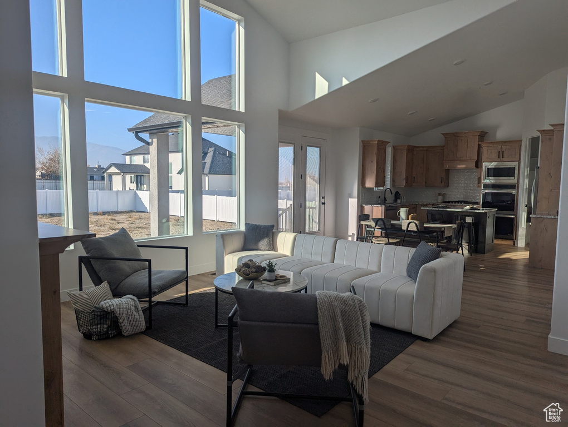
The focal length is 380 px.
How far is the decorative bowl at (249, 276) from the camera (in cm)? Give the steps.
Opposite edges: (235, 272), (265, 271)
Real size ≈ 28.0 cm
Apparent size = √((265 - 235)² + (272 - 271)²) = 30 px
Distance = focal length × real size / apparent size = 380 × 28.0 / 30 = 354.7 cm
